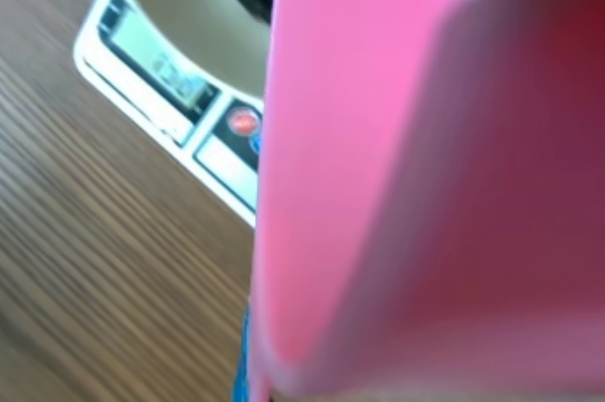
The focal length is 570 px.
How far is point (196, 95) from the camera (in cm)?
26.4
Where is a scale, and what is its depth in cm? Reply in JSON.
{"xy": [198, 119], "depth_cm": 26.8}
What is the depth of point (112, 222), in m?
0.318
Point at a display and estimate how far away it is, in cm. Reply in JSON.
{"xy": [163, 70], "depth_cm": 26.5}
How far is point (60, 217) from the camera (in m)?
0.326
